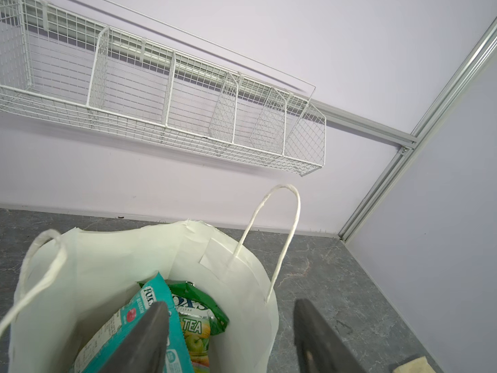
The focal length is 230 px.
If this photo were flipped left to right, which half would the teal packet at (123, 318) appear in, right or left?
Right.

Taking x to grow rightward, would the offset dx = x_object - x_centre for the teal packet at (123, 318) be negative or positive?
Negative.

